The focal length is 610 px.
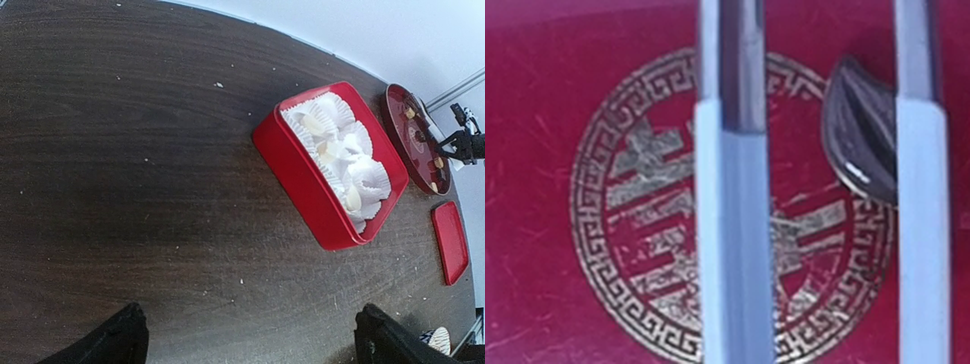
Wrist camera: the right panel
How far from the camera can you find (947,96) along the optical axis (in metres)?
0.11

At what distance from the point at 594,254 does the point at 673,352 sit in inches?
1.10

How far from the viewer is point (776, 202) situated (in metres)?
0.12

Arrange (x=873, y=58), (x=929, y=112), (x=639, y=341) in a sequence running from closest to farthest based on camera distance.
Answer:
(x=929, y=112) → (x=873, y=58) → (x=639, y=341)

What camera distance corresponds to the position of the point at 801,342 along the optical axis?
0.12 m

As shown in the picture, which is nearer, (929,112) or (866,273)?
(929,112)

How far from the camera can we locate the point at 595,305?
139mm

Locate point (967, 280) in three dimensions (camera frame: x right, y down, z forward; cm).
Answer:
(4.8, 2.0, 11.5)

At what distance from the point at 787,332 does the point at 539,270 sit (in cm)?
6.0

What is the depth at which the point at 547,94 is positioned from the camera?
0.13 metres

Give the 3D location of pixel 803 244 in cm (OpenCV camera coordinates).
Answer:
(1.5, 1.2, 12.1)

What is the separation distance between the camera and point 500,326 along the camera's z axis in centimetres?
14.8

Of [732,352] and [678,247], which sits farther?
[678,247]

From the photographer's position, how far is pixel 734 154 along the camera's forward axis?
0.06 metres

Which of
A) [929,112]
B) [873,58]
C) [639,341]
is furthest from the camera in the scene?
[639,341]

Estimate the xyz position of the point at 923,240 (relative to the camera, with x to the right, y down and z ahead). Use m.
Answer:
(0.018, 0.006, 0.055)

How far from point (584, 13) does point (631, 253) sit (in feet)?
0.17

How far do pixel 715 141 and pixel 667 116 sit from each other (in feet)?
0.22

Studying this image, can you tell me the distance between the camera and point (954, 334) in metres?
0.12

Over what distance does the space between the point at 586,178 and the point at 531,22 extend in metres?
0.04

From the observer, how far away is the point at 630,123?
0.421 feet

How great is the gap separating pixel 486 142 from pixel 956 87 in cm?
10.7
